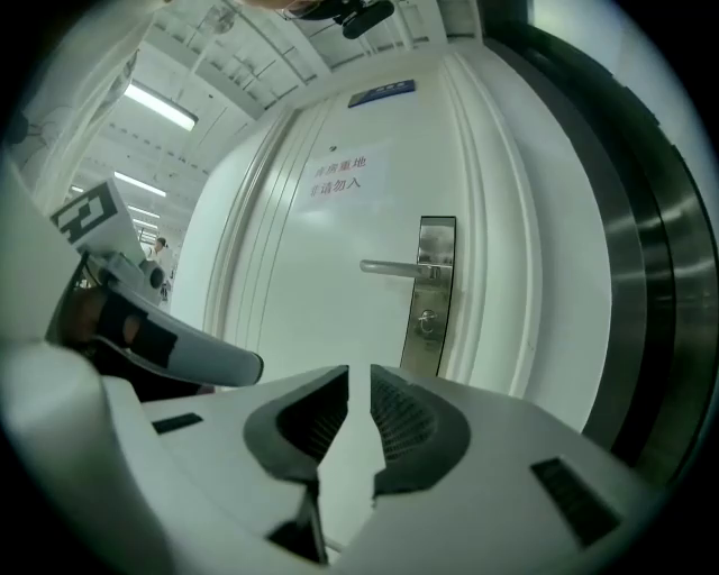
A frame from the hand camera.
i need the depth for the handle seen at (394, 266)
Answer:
26.7 centimeters, roughly.
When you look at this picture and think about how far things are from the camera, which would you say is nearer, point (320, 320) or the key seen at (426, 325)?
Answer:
The nearer one is the key seen at (426, 325).
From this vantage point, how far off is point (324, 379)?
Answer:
Point (324, 379) sits about 8.8 centimeters away.
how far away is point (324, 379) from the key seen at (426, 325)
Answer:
~24.0 centimeters
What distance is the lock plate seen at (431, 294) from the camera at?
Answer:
Its depth is about 28.7 centimeters.
